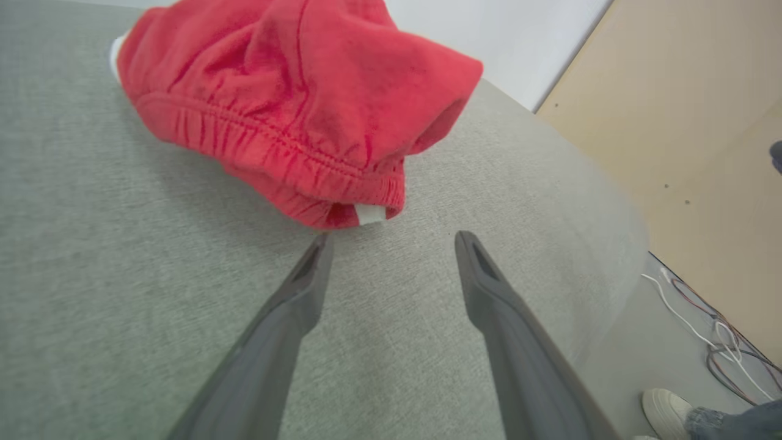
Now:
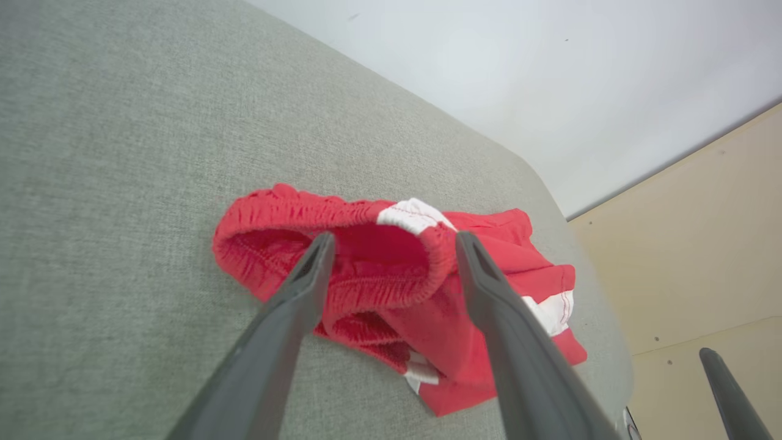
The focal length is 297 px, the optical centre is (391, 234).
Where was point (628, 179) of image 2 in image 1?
[576, 36]
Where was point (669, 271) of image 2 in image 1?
[655, 110]
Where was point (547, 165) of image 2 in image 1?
[482, 52]
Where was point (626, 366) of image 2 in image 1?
[636, 213]
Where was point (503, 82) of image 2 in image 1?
out of view
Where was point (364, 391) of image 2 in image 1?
[171, 349]
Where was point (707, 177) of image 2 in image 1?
out of view
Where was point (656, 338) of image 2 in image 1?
[668, 185]
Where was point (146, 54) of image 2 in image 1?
out of view
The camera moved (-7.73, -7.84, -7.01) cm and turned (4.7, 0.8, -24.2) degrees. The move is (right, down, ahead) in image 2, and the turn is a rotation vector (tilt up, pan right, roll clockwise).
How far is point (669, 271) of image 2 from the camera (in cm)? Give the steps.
Match in image 1: (655, 110)
Lens distortion: too large to triangulate
Depth by eye: about 105.7 cm
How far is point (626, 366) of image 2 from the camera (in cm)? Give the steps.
Match in image 1: (636, 213)
Lens distortion: too large to triangulate
Depth by eye: about 50.0 cm
